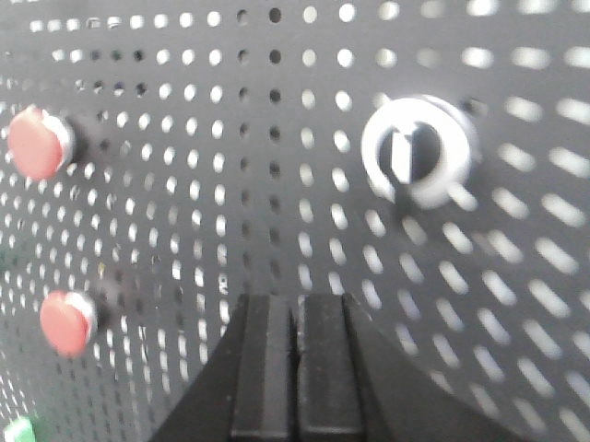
please estimate depth for point x=408, y=276
=> Roughly 19 cm
Which one's further back, point x=344, y=51 or point x=144, y=122?
=> Point x=144, y=122
closer to camera: point x=201, y=176 or point x=309, y=331?
=> Point x=309, y=331
Is point x=429, y=421 nearer the camera than point x=137, y=363, or is it the reverse?
=> Point x=429, y=421
